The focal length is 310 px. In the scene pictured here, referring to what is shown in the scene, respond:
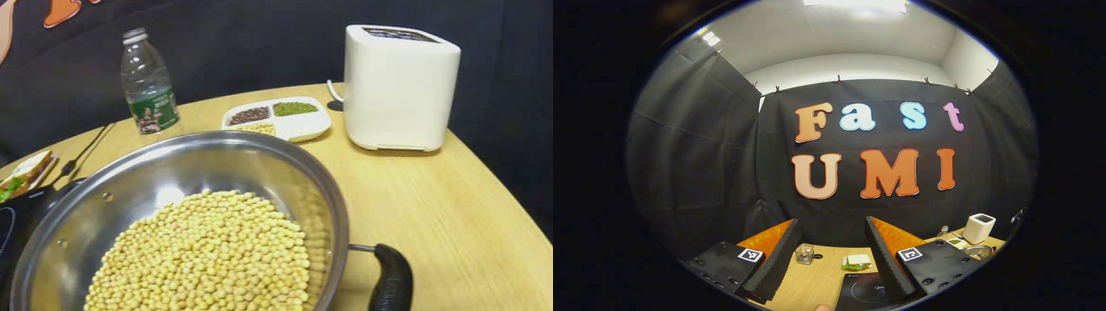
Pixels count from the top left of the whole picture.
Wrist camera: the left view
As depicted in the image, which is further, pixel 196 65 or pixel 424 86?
pixel 196 65

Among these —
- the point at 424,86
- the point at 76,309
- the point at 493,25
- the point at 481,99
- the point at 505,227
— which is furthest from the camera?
the point at 481,99

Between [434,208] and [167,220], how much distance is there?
0.825 ft

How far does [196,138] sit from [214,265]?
14.3cm

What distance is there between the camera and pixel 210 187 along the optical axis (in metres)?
0.292

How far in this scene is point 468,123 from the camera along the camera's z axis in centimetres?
70.6

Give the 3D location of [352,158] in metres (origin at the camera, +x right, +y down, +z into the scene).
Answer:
(0.089, 0.002, 0.352)

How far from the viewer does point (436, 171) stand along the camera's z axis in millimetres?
306

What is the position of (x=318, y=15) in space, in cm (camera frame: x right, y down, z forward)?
(7.5, -36.7, 61.5)

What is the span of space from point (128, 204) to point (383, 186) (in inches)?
10.28

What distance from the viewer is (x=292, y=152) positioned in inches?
9.54

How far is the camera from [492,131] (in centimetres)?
64.7

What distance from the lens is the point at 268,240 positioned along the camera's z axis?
22.4cm

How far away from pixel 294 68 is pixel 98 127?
0.488 m

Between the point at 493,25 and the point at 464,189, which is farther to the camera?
the point at 493,25

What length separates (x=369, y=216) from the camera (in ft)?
0.849

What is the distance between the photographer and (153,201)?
0.944ft

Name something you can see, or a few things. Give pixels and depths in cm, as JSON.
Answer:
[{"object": "tabletop", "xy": [497, 298], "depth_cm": 15.3}, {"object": "bottle", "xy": [147, 83], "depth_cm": 35.0}, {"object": "tray", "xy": [278, 118], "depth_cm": 45.3}, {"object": "white appliance", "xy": [401, 86], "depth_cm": 30.0}, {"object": "pot", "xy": [117, 209], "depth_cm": 27.3}]
